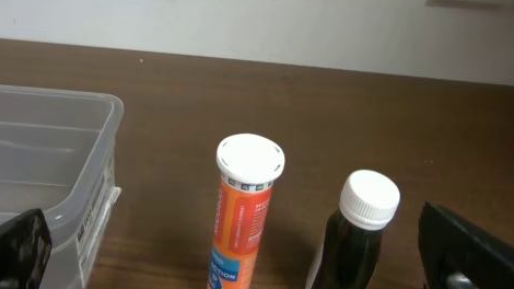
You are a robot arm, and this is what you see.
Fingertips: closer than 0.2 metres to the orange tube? Yep
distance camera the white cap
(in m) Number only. 0.188
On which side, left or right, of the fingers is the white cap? right
